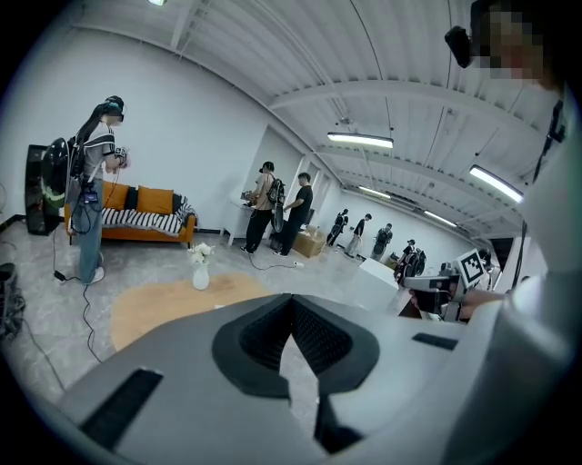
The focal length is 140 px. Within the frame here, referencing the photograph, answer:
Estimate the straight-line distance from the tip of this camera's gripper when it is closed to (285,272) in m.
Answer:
2.281

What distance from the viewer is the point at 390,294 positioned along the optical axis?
1.811 metres

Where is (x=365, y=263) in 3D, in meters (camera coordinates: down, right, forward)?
(0.699, 1.487, 2.504)

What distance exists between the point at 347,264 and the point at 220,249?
11.613 ft

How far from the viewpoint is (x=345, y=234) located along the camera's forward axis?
5470mm

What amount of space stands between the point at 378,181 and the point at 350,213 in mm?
1724

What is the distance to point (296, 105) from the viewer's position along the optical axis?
208.5cm

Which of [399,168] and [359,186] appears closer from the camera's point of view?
[399,168]

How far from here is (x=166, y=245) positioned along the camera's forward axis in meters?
1.567

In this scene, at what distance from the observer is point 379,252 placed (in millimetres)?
3921

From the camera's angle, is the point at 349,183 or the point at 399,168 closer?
the point at 399,168

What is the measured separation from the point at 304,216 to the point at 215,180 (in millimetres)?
1797

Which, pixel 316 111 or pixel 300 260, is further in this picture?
pixel 300 260

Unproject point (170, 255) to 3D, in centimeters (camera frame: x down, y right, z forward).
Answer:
(34.7, -155.3, 143.1)

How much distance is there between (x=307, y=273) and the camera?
99.60 inches

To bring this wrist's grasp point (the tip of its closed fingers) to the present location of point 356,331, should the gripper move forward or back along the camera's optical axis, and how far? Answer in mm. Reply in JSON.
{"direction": "back", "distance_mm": 59}

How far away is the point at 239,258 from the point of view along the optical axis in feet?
7.042

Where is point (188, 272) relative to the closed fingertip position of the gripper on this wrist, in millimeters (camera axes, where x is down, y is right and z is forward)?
(461, -1194, 1239)

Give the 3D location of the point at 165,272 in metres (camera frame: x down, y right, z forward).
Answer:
(0.482, -1.369, 1.154)

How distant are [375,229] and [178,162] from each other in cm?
610.8

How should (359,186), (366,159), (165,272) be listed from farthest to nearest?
(359,186) → (366,159) → (165,272)

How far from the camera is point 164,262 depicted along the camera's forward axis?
4.195 ft

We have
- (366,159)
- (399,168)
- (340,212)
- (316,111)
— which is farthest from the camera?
(340,212)

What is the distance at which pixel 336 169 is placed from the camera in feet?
15.995

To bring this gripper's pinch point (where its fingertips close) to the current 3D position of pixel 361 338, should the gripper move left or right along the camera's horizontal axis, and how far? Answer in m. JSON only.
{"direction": "right", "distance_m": 0.024}

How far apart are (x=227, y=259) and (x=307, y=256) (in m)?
1.978

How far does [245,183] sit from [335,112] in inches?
85.56
